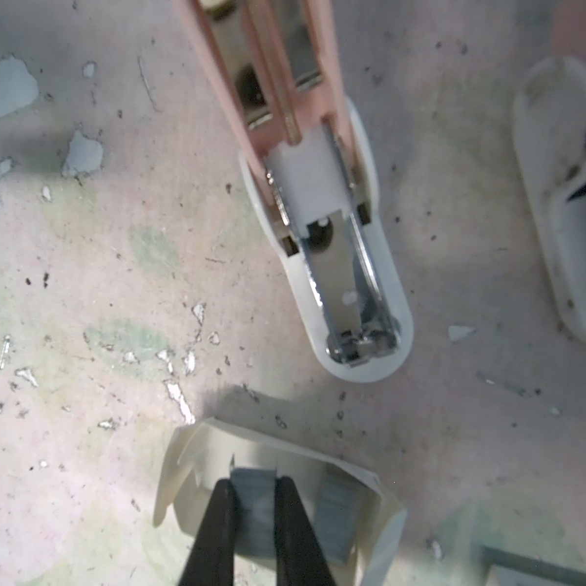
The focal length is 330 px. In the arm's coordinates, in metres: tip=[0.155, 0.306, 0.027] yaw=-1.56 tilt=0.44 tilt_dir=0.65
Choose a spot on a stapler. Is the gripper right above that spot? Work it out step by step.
Stapler: pixel (263, 43)
Going straight down, the gripper lands at: (260, 462)
Gap right in the picture ≈ 0.009 m
Gap up in the picture ≈ 0.099 m
Picture right, in the arm's axes = (cos(yaw), sin(yaw)) = (cos(-1.56), sin(-1.56)) = (0.011, -1.000)
Picture up, in the arm's axes = (-sin(yaw), cos(yaw)) = (1.000, 0.011)
Move = gap right · picture right + gap up · picture up = 0.009 · (0.011, -1.000) + 0.099 · (1.000, 0.011) = (0.099, -0.008) m
Target = tip + move = (0.155, 0.306) + (0.099, -0.008) = (0.254, 0.298) m
Length of the move = √(0.099² + (-0.008)²) = 0.099 m
Lined up (within 0.02 m)? 0.099 ≥ 0.02, so no
